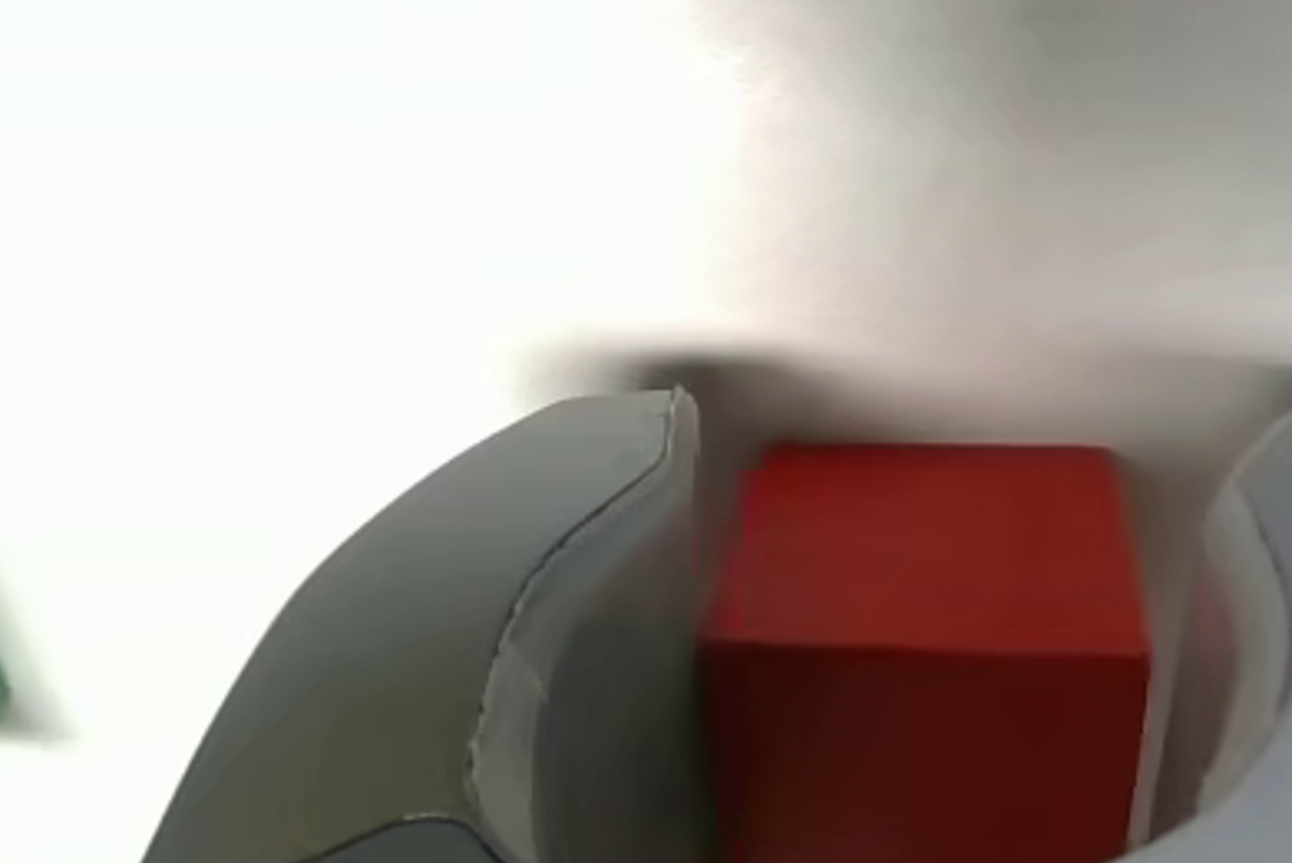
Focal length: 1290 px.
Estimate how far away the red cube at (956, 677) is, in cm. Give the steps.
Physical size ≈ 3.9 cm
Endpoints: (702, 677), (1148, 677)
Apparent size = 1148 − 702 = 446 px
Depth = focal length × physical size ÷ apparent size = 1290 × 3.9 ÷ 446 = 11.3 cm
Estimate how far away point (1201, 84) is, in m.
0.121
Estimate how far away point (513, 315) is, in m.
0.147
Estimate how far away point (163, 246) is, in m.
0.150
